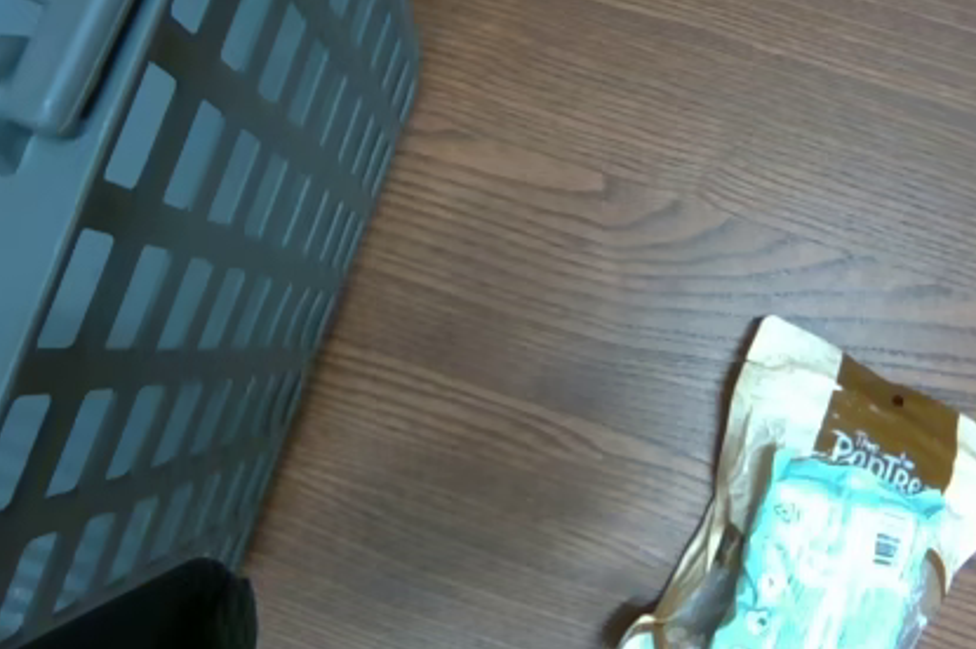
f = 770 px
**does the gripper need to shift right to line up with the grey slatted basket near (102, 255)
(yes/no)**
no

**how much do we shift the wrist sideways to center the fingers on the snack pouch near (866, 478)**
4.7 in right

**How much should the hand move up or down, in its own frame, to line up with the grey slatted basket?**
0.6 in up

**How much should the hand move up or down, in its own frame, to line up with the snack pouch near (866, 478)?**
5.5 in down

